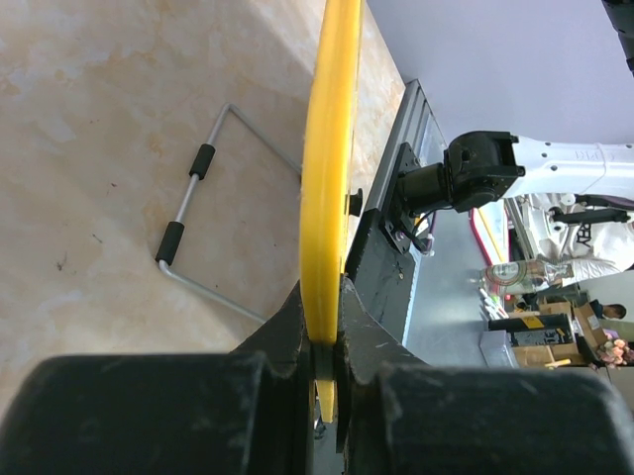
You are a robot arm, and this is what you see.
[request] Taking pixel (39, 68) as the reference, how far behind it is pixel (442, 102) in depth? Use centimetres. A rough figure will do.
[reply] 57 cm.
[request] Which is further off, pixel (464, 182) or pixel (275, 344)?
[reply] Pixel (464, 182) is further away.
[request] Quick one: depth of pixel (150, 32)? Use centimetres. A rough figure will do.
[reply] It's roughly 26 cm from the lens.
